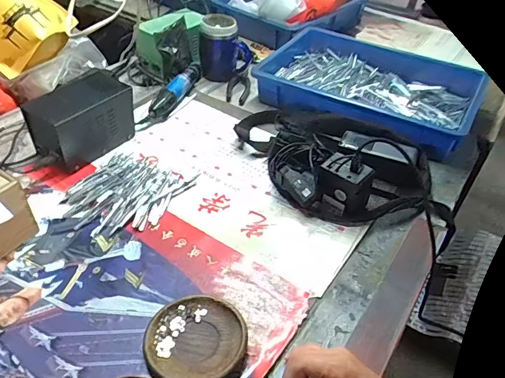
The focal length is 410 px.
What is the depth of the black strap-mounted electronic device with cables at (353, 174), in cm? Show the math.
Opposite edges: (234, 128), (454, 229)
Physical size ≈ 41.2 cm
Size in the image = sqrt((454 - 234)^2 + (229 - 128)^2) = 242 px
Depth = focal length * physical size / size in the image = 410 * 41.2 / 242 = 69.8 cm
